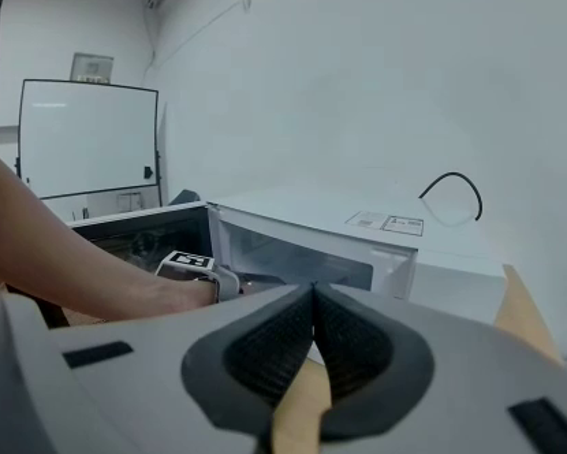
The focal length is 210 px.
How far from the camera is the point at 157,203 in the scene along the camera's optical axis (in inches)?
78.24

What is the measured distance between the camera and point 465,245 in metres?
0.163

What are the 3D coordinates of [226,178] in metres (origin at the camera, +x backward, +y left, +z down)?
(-1.207, 0.347, -0.278)

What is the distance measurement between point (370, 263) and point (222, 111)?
1.221 meters

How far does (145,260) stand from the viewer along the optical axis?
0.308m

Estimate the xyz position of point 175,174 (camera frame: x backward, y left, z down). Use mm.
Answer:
(-1665, 932, -410)

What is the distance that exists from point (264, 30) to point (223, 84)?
400 mm

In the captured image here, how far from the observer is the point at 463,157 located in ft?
1.517

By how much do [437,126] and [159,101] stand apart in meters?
2.280

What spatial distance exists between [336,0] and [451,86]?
1.974ft

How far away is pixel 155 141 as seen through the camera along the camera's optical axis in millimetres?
1605

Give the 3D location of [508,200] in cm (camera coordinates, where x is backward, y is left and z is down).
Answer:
(-41.0, -67.9, -3.8)

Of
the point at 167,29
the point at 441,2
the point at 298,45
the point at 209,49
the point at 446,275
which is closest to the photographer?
the point at 446,275

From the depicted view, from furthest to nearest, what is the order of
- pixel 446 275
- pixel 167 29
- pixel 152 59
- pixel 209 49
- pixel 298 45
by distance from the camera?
pixel 152 59 → pixel 167 29 → pixel 209 49 → pixel 298 45 → pixel 446 275

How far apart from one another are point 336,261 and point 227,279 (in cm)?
32.7

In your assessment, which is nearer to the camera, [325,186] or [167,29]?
[325,186]

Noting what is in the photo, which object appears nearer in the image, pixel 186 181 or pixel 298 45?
pixel 298 45

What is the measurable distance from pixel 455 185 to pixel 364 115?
15.65 inches

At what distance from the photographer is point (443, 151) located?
1.628 ft

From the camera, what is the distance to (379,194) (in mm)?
675

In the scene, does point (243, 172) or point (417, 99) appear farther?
point (243, 172)

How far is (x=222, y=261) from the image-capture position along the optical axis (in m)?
0.392

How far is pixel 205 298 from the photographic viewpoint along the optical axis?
0.238 metres
